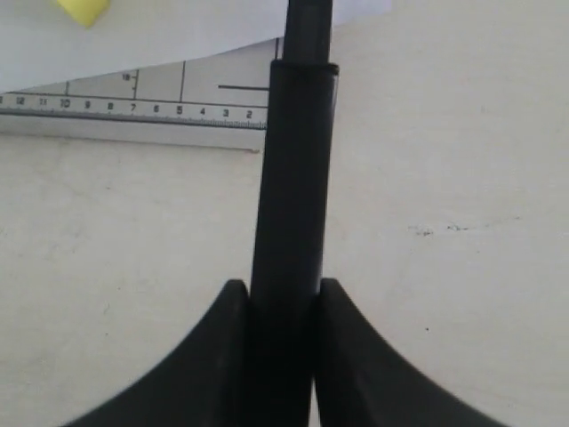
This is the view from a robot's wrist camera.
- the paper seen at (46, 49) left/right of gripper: left
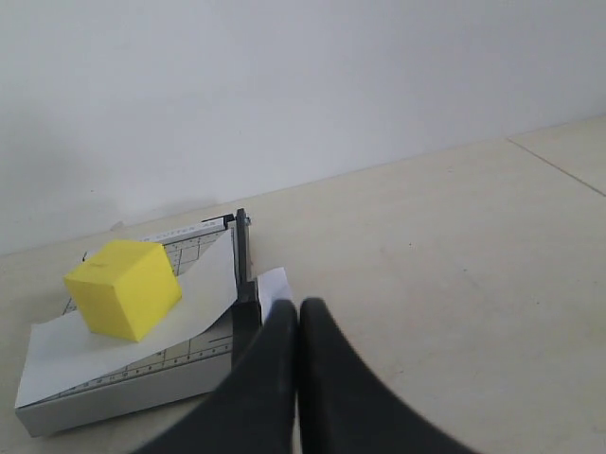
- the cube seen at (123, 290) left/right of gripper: left
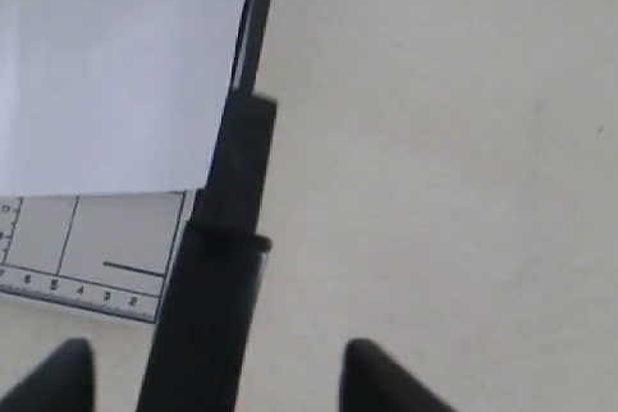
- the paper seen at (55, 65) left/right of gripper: left
